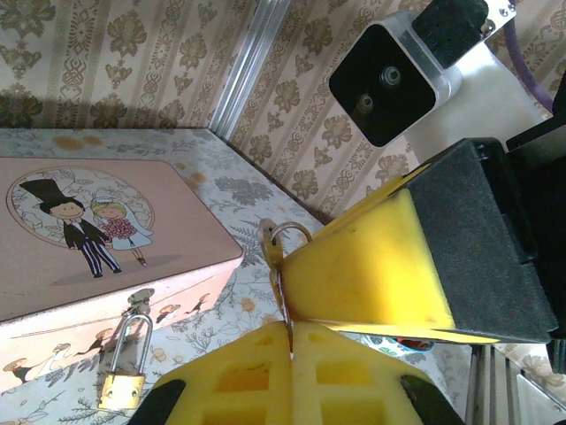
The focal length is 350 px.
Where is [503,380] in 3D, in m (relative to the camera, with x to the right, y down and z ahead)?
(0.361, 0.277, 0.565)

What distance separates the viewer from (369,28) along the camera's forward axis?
0.439 feet

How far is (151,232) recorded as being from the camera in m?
0.324

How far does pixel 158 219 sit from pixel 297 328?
11.42 inches

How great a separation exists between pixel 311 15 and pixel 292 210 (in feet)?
1.295

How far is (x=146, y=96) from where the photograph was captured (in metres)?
0.640

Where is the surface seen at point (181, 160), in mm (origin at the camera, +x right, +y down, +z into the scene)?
(-192, -97, 635)

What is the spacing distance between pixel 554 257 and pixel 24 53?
59.4 cm

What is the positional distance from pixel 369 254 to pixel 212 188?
55.2 cm

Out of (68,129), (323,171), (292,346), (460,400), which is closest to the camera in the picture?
(292,346)

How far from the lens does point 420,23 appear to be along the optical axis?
0.125 m

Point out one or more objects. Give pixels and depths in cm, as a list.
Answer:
- flat pink picture box (97, 239): 28.6 cm
- small brass-coloured metal padlock (124, 382): 26.8 cm

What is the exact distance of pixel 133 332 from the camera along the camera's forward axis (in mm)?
313

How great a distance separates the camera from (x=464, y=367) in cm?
54.6

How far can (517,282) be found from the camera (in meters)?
0.089

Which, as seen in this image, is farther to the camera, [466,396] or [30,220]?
[466,396]

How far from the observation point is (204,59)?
0.692 meters

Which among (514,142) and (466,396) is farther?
(466,396)
